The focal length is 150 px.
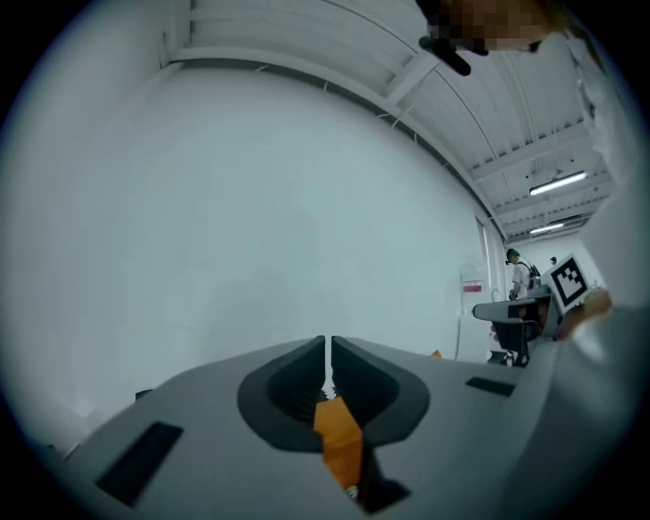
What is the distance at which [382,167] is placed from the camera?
932mm

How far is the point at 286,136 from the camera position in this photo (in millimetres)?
673

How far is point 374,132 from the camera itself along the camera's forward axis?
0.98 meters

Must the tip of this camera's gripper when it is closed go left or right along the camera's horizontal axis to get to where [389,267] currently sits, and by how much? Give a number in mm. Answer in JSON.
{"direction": "right", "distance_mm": 346}

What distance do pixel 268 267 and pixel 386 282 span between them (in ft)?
1.95

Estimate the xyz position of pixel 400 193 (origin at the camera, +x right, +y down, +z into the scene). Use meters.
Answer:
(0.527, -0.463, 0.962)

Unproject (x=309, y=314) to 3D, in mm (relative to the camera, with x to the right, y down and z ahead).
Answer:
(-64, 222, 598)

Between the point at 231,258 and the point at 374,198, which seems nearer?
the point at 231,258

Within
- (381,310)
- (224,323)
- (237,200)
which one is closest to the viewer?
(224,323)

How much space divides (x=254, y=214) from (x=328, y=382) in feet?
2.57

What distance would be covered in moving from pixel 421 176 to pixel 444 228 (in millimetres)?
511

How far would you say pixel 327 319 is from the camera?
626mm

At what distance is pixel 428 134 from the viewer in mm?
1119

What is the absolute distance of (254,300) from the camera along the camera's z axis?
522 mm

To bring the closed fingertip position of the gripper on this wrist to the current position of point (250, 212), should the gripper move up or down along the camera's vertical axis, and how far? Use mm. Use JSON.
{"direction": "up", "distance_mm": 239}

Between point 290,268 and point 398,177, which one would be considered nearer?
point 290,268

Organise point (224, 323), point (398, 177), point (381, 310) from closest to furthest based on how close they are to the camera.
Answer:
point (224, 323) → point (381, 310) → point (398, 177)

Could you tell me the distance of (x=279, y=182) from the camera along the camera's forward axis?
0.63 metres

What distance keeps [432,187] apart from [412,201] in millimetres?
481

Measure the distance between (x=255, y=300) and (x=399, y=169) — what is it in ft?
4.22

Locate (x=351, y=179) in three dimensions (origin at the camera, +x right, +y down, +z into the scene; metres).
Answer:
(0.150, -0.452, 0.799)

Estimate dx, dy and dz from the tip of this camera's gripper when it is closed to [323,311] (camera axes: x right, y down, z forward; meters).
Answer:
(-0.015, 0.164, 0.515)

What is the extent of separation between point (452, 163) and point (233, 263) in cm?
240.9

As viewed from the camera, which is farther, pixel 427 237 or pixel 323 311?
pixel 427 237

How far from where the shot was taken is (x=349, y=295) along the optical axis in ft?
2.25

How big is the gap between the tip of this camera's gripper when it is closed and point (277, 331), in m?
0.52

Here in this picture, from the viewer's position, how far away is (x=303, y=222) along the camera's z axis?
0.65 metres
